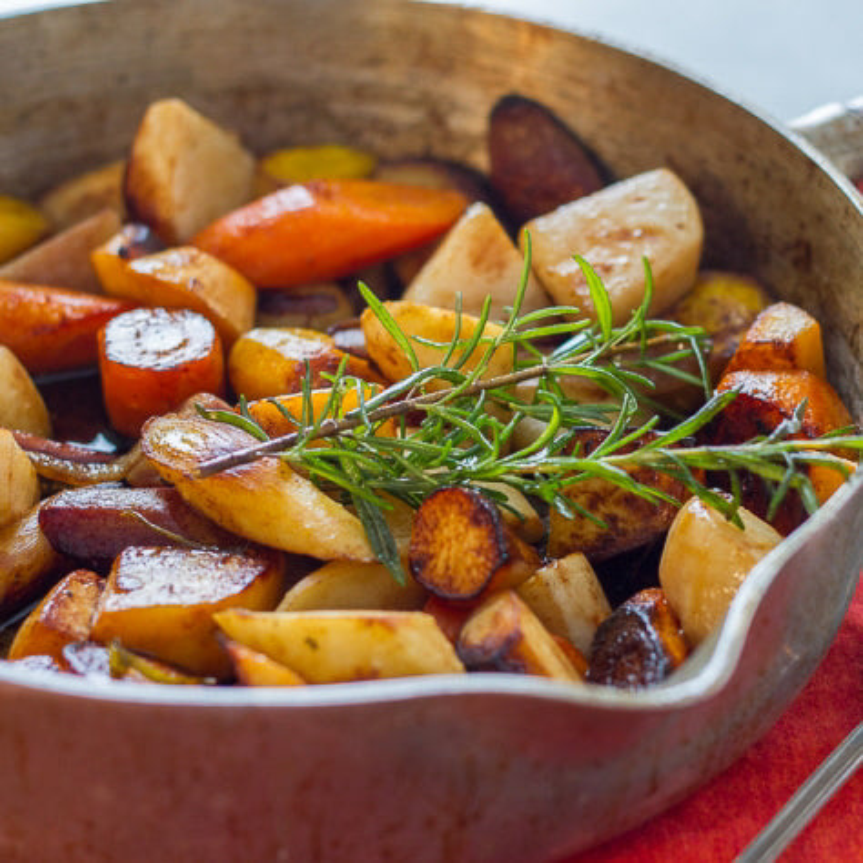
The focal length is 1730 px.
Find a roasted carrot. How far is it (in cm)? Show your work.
Location: (326, 228)
Edge pixels: (192, 243), (465, 203)
Apparent size = sqrt((465 - 192)**2 + (243 - 203)**2) = 276 px
Physical size ~ 8.0 cm
Depth = focal length * physical size / apparent size = 1730 * 8.0 / 276 = 50.1 cm
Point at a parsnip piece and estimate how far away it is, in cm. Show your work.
Location: (346, 643)
Edge pixels: (219, 625), (457, 658)
Apparent size = sqrt((457 - 219)**2 + (658 - 625)**2) = 240 px
Physical size ~ 4.7 cm
Depth = focal length * physical size / apparent size = 1730 * 4.7 / 240 = 33.9 cm
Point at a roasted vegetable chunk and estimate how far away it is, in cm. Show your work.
Location: (638, 643)
Edge pixels: (601, 681), (670, 607)
Apparent size = sqrt((670 - 601)**2 + (681 - 607)**2) = 101 px
Physical size ~ 2.1 cm
Depth = focal length * physical size / apparent size = 1730 * 2.1 / 101 = 36.0 cm
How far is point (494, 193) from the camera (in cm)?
56.1
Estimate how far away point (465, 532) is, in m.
0.359
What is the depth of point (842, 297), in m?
0.459
